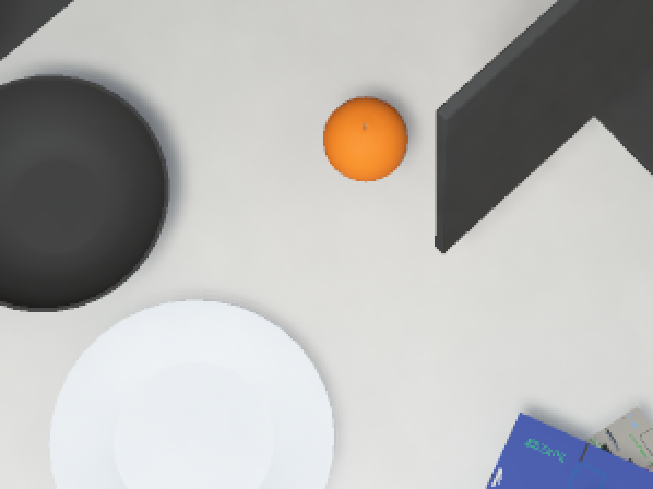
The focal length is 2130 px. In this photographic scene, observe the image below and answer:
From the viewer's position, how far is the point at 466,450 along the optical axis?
150.1cm

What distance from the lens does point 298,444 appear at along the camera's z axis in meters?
1.50

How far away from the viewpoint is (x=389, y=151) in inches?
59.11

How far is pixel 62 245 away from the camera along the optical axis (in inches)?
60.74

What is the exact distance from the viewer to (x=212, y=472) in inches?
59.17

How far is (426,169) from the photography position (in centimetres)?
154.6

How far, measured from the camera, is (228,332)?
151.6 centimetres

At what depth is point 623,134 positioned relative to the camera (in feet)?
5.03
